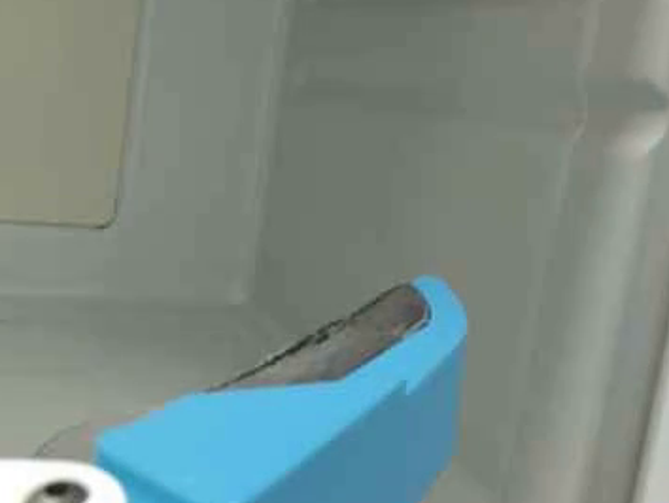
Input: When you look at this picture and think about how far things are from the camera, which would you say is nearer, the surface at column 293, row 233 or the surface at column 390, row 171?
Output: The surface at column 390, row 171.
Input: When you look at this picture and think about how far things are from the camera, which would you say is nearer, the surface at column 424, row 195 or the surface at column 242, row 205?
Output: The surface at column 424, row 195.
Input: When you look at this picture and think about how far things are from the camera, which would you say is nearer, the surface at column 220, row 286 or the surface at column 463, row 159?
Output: The surface at column 463, row 159.
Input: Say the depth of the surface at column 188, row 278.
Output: Approx. 450 mm.
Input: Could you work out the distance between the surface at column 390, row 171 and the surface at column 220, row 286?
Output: Approx. 151 mm.
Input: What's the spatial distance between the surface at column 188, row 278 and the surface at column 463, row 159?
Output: Approx. 201 mm.
